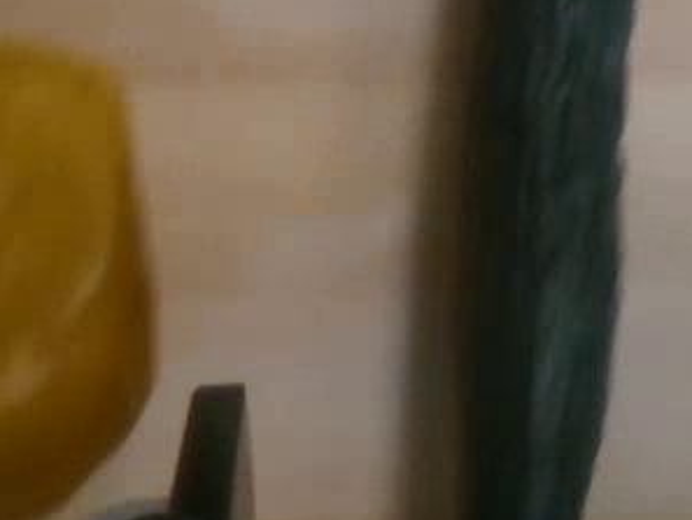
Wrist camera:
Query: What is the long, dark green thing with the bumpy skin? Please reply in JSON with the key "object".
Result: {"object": "cucumber"}
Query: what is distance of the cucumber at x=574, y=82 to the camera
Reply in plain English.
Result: Maybe 0.308 m.
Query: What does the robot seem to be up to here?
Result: It seems to be moving its gripper close to some produce on a table, perhaps to pick something up.
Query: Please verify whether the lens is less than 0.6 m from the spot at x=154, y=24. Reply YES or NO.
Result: YES
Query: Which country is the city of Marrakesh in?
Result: Marrakesh is in Morocco.
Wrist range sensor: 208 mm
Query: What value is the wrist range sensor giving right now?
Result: The wrist range sensor reads 208 mm.
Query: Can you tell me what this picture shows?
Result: A blurry close-up shows a shiny yellow object on the left and a long dark green vegetable on the right, resting on a pale wooden surface with a dark gripper finger near the bottom.
